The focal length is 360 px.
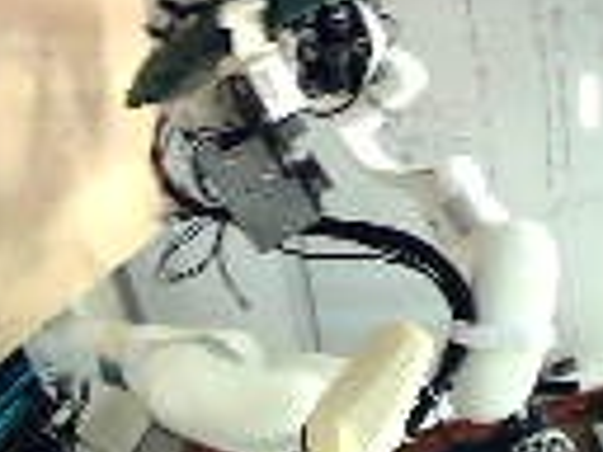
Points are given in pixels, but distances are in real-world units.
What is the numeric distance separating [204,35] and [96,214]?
0.481 m

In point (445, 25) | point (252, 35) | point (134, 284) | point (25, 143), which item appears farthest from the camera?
point (134, 284)

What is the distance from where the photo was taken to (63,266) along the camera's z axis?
48.7cm

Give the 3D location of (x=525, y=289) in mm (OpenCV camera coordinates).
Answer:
(176, 63, 267)

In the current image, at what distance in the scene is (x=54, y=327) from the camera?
473 mm

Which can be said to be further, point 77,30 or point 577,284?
point 577,284

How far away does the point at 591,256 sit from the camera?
1.092m

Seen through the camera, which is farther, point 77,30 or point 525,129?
point 525,129

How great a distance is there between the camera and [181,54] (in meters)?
0.191

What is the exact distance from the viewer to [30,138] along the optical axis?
40.8cm

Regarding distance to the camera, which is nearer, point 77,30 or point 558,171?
point 77,30

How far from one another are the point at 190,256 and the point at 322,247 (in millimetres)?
543

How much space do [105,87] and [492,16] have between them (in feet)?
3.348

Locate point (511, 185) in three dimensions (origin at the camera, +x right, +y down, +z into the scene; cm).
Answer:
(66.3, -9.0, 103.9)

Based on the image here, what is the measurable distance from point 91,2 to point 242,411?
2.021ft

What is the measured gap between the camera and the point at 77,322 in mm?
491

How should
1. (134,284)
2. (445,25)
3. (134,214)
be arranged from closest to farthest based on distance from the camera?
(134,214) < (445,25) < (134,284)

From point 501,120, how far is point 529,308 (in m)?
0.895

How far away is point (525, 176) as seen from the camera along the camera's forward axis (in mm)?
1018

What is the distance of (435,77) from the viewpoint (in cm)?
94.2

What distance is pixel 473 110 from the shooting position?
0.962m

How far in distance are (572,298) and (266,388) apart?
132.7 cm

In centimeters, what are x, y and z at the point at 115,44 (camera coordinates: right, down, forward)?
(-34.7, -30.0, 54.6)
